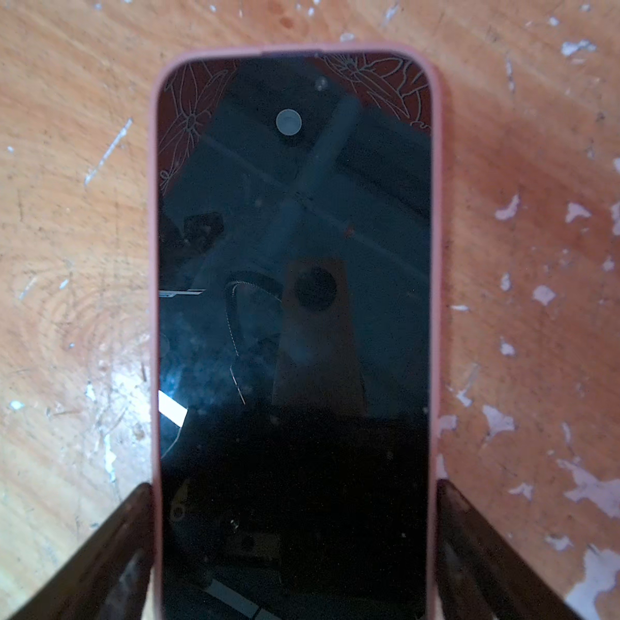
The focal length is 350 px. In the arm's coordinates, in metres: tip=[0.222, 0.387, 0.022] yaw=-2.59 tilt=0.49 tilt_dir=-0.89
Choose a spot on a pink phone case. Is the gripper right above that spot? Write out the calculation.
Pink phone case: at (154, 264)
Going straight down, the gripper lands at: (298, 500)
Offset right in the picture ≈ -0.041 m
Offset up in the picture ≈ 0.061 m
Picture right, in the arm's axes = (cos(yaw), sin(yaw)) = (cos(-2.59), sin(-2.59)) = (-0.852, -0.524)
Picture up, in the arm's axes = (-sin(yaw), cos(yaw)) = (0.524, -0.852)
Move = offset right × picture right + offset up × picture up = -0.041 × (-0.852, -0.524) + 0.061 × (0.524, -0.852) = (0.067, -0.030) m
Target = tip + move = (0.222, 0.387) + (0.067, -0.030) = (0.289, 0.357) m
Length of the move = √(0.067² + (-0.030)²) = 0.073 m
Lined up (within 0.02 m)? 0.073 ≥ 0.02, so no
